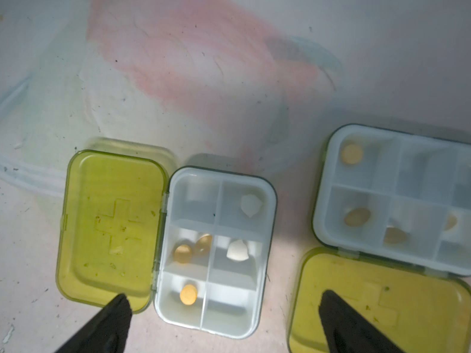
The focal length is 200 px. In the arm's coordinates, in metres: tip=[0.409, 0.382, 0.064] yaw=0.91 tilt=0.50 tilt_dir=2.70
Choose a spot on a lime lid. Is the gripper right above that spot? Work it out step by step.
Lime lid: pixel (112, 226)
Where the gripper would land: (227, 264)
Error right in the picture ≈ -0.086 m
Error up in the picture ≈ 0.022 m
Picture right, in the arm's axes = (cos(yaw), sin(yaw)) = (cos(0.91), sin(0.91)) = (0.614, 0.790)
Picture up, in the arm's axes = (-sin(yaw), cos(yaw)) = (-0.790, 0.614)
Move = error right · picture right + error up · picture up = -0.086 · (0.614, 0.790) + 0.022 · (-0.790, 0.614) = (-0.070, -0.054) m
Target = tip + move = (0.409, 0.382) + (-0.070, -0.054) = (0.339, 0.328) m
Distance to move = √((-0.070)² + (-0.054)²) = 0.088 m
Lined up (within 0.02 m)? 0.088 ≥ 0.02, so no
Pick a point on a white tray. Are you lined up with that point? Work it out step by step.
White tray: pixel (216, 248)
Where the gripper would land: (227, 264)
Error right in the picture ≈ -0.008 m
Error up in the picture ≈ 0.010 m
Picture right, in the arm's axes = (cos(yaw), sin(yaw)) = (cos(0.91), sin(0.91)) = (0.614, 0.790)
Picture up, in the arm's axes = (-sin(yaw), cos(yaw)) = (-0.790, 0.614)
Move = error right · picture right + error up · picture up = -0.008 · (0.614, 0.790) + 0.010 · (-0.790, 0.614) = (-0.013, 0.000) m
Target = tip + move = (0.409, 0.382) + (-0.013, 0.000) = (0.396, 0.382) m
Distance to move = √((-0.013)² + 0.000²) = 0.013 m
Lined up (within 0.02 m)? 0.013 < 0.02, so yes
